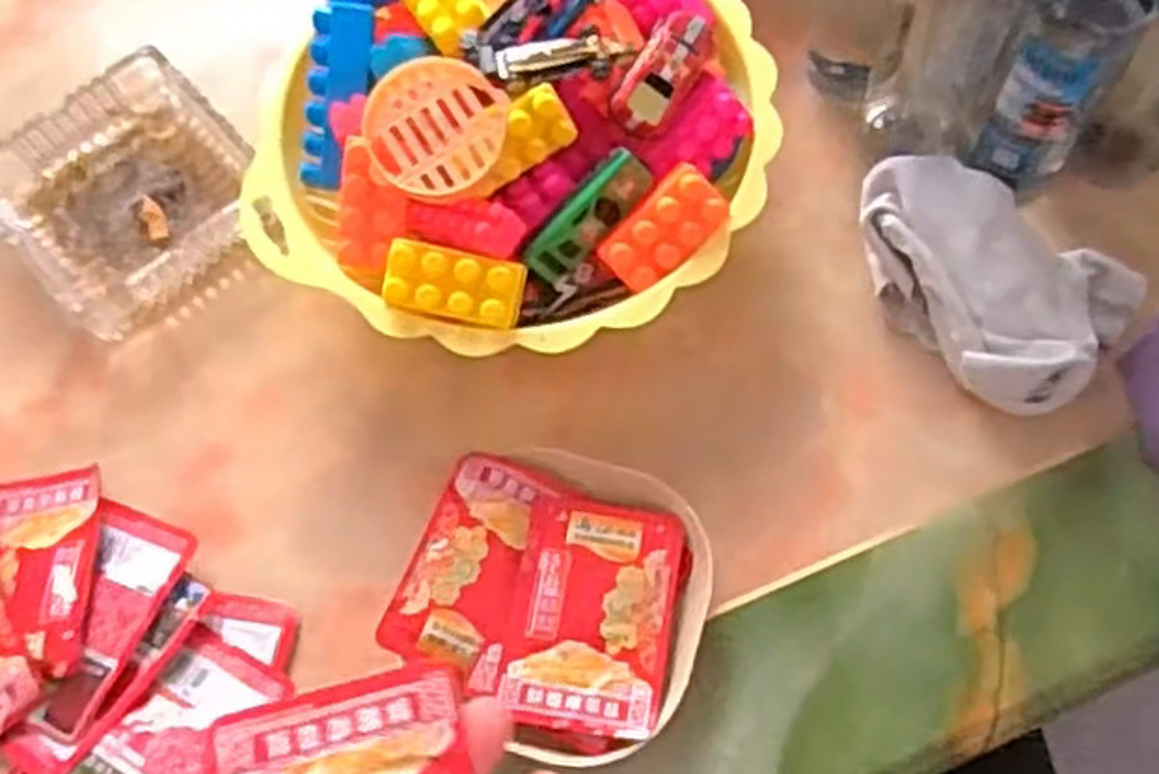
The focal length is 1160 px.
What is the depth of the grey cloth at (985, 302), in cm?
57.2
